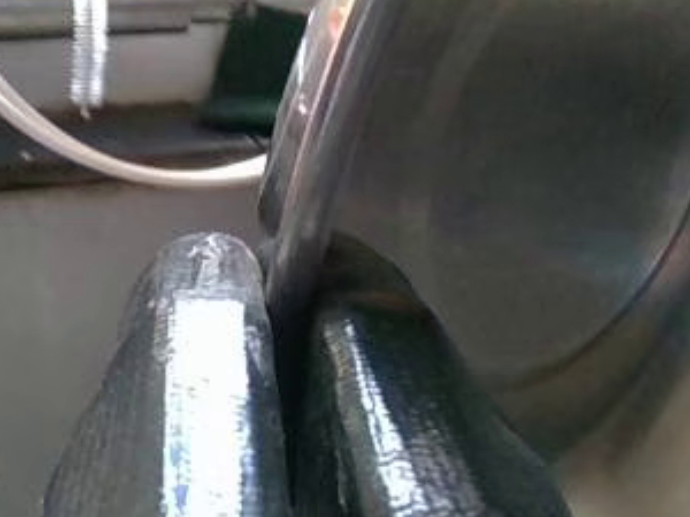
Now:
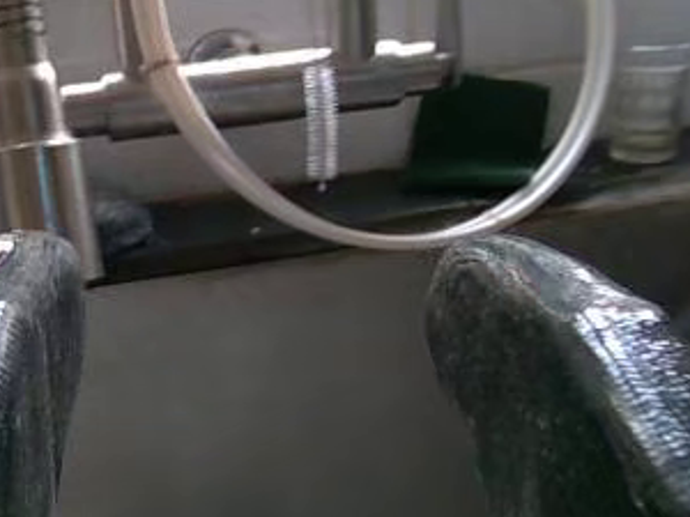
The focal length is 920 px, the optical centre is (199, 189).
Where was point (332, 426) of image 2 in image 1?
[103, 366]
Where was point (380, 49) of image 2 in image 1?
out of view
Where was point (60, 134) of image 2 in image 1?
out of view
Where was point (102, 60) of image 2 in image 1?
out of view
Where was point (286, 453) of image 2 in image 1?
[52, 392]
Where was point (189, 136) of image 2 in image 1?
out of view
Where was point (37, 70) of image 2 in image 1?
out of view
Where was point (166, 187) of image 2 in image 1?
out of view
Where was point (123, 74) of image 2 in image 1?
out of view
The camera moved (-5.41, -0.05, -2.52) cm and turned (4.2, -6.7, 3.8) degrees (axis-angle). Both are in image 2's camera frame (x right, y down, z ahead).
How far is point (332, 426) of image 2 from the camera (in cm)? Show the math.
Match in image 1: (103, 366)
Lens distortion: small
Without the rotation = (103, 366) rotated by (-4.2, 6.7, -3.8) degrees = (225, 439)
Disparity in x = 225 - 332 = -107 px
Pixels from centre = 225 - 199 = 26 px
Depth = (focal length * move right - pixels from centre * move ahead) / disparity = (920 * (-5.41) - 26 * (-2.52)) / (-107) = (-4977.2 - (-65.52)) / (-107) = -4911.68 / (-107) = 45.9 cm
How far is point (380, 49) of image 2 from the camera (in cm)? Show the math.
Match in image 1: out of view, so can't triangulate
Estimated depth ≈ 41.8 cm
